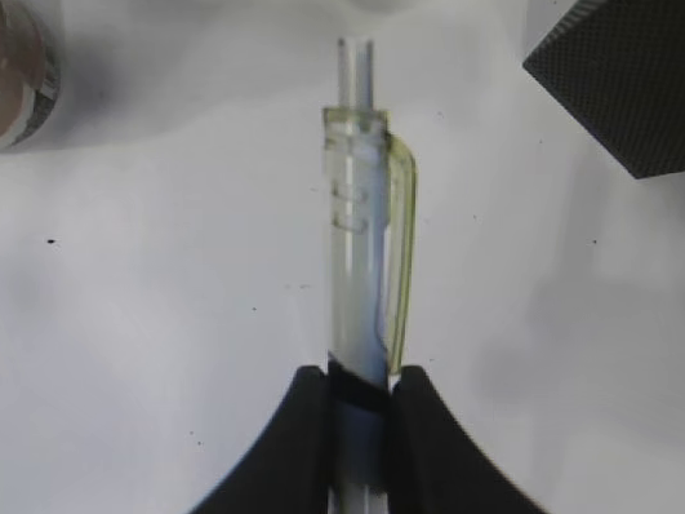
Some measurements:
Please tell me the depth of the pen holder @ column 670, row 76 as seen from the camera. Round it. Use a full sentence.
The pen holder @ column 670, row 76 is at a depth of 20 cm.

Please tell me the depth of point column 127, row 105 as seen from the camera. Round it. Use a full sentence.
Point column 127, row 105 is at a depth of 25 cm.

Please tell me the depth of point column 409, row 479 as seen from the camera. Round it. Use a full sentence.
Point column 409, row 479 is at a depth of 9 cm.

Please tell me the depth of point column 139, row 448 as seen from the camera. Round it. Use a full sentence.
Point column 139, row 448 is at a depth of 25 cm.

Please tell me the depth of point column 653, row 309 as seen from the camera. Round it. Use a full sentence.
Point column 653, row 309 is at a depth of 27 cm.

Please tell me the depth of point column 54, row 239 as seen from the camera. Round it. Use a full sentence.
Point column 54, row 239 is at a depth of 24 cm.

